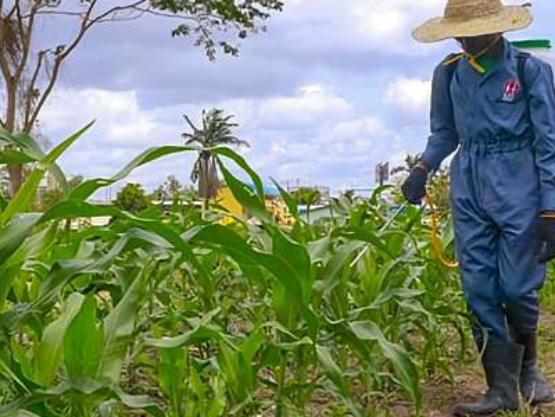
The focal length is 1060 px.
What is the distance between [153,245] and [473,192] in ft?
7.64

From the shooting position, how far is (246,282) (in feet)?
12.8

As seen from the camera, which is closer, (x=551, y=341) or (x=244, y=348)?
(x=244, y=348)

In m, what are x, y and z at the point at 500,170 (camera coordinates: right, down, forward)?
(0.79, -0.14, 3.83)

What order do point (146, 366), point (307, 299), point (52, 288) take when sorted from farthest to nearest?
point (146, 366) → point (307, 299) → point (52, 288)

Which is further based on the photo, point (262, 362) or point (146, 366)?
point (146, 366)

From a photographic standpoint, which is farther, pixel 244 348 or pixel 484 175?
pixel 484 175

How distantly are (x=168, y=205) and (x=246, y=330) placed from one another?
3.26ft

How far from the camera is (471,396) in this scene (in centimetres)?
425

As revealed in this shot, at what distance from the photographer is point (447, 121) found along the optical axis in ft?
13.7

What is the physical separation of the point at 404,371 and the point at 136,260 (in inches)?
28.1

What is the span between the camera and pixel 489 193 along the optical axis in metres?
3.85

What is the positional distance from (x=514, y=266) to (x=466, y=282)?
0.72 feet

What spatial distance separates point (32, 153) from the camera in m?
2.01

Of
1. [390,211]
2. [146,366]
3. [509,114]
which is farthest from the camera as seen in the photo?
[390,211]

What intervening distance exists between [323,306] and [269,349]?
682 millimetres

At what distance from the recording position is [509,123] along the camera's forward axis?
382cm

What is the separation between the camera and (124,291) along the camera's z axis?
2.25 m

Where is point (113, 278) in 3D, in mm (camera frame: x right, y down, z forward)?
(-412, 176, 2654)

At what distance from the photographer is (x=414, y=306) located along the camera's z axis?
135 inches

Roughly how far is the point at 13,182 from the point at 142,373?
888 cm

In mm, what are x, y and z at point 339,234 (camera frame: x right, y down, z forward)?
(164, 68, 2833)

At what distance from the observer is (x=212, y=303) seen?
330 cm
